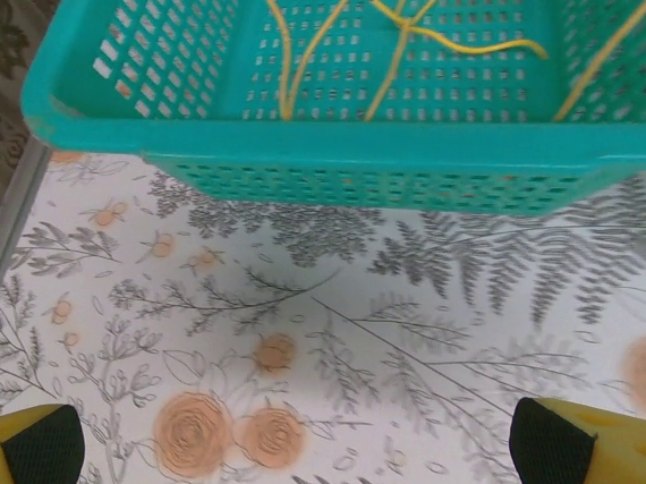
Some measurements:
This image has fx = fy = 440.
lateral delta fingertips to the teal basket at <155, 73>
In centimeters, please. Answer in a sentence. Seen from the wrist camera, the teal basket at <155, 73> is offset from the fingertips by 7.1 centimeters left.
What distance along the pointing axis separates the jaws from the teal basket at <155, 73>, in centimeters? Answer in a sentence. Counting only the direction the gripper points, the teal basket at <155, 73> is ahead of the jaw tips by 18.0 centimeters.
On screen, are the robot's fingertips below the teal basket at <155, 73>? Yes.
